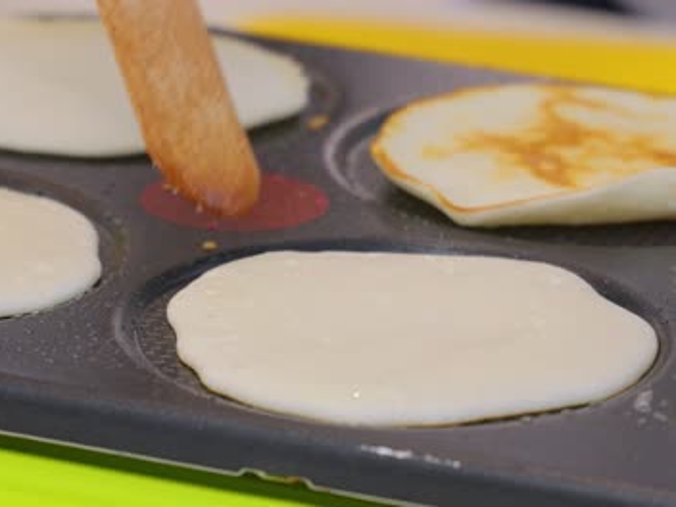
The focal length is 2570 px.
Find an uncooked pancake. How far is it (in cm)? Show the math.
Position in the image: (406, 337)
Edge pixels: (175, 329), (655, 348)
Size in pixels = sqrt((655 - 175)^2 + (348 - 329)^2) = 480 px
True size ≈ 9.9 cm
Depth = focal length * true size / size in pixels = 2570 * 9.9 / 480 = 53.0 cm
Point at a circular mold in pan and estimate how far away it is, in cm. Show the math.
Position in the image: (168, 363)
Edge pixels: (121, 321), (667, 337)
Size in pixels = sqrt((667 - 121)^2 + (337 - 321)^2) = 546 px
True size ≈ 11.5 cm
Depth = focal length * true size / size in pixels = 2570 * 11.5 / 546 = 54.1 cm
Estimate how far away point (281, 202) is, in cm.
59.9
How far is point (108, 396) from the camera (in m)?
0.50
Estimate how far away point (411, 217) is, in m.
0.60
